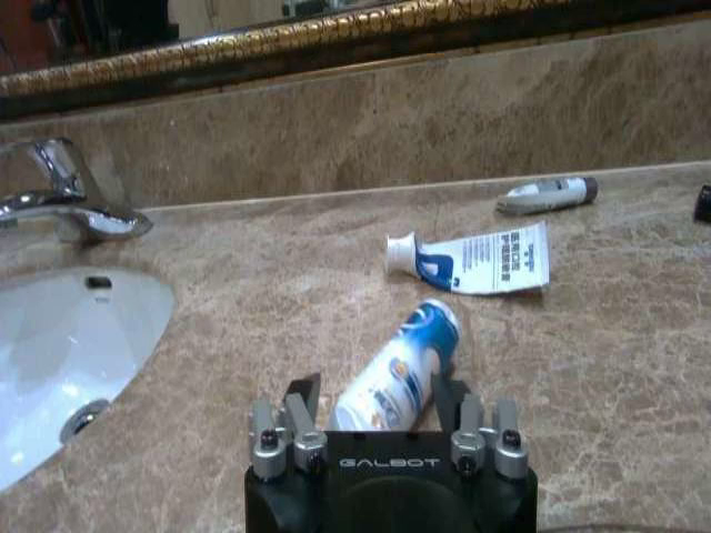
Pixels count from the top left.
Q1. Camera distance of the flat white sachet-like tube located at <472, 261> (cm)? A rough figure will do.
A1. 34cm.

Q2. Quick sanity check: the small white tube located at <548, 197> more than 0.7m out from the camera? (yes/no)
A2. No.

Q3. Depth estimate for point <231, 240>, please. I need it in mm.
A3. 477mm.

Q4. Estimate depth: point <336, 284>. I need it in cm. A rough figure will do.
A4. 37cm.

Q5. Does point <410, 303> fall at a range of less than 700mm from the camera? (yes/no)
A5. Yes.

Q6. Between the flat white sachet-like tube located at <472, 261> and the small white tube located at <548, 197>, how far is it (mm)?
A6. 130mm.

